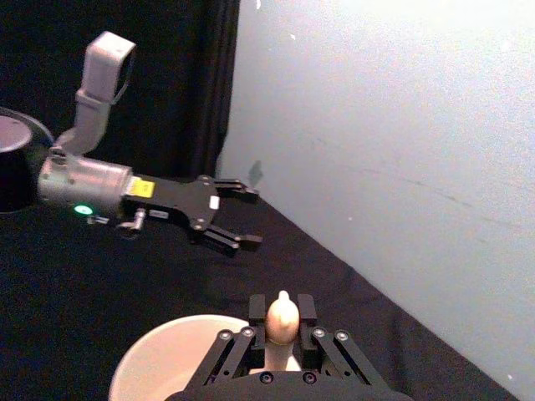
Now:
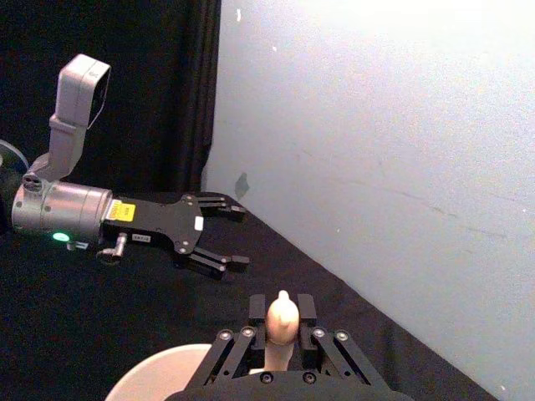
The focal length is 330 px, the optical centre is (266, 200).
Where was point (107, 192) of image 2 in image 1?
[127, 169]
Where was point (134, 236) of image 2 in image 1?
[151, 211]
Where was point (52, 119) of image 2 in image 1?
[79, 93]
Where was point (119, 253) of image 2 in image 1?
[137, 227]
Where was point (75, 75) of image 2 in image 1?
[103, 51]
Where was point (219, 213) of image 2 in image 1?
[234, 194]
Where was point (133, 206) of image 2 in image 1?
[152, 184]
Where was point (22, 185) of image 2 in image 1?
[49, 159]
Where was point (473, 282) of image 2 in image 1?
[484, 272]
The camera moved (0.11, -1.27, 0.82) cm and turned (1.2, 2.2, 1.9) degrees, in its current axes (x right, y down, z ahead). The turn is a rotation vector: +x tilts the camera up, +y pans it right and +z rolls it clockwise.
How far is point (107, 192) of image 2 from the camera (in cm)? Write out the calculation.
Same point in image 1: (127, 169)
Lens distortion: small
Without the rotation = (127, 169) rotated by (-1.2, -2.2, -1.9) degrees = (111, 180)
Shift in y = 180 − 192 = -12 px
Pixels from centre = 180 − 200 = -20 px
Depth = (focal length × move down − pixels from centre × move ahead) ÷ shift = (330 × (-1.27) − (-20) × 0.82) ÷ (-12) = (-419.1 − (-16.4)) ÷ (-12) = -402.7 ÷ (-12) = 33.6 cm
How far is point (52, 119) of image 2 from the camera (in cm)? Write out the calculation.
Same point in image 1: (79, 93)
Lens distortion: small
Without the rotation = (79, 93) rotated by (-1.2, -2.2, -1.9) degrees = (60, 105)
Shift in y = 105 − 119 = -14 px
Pixels from centre = 105 − 200 = -95 px
Depth = (focal length × move down − pixels from centre × move ahead) ÷ shift = (330 × (-1.27) − (-95) × 0.82) ÷ (-14) = (-419.1 − (-77.9)) ÷ (-14) = -341.2 ÷ (-14) = 24.4 cm
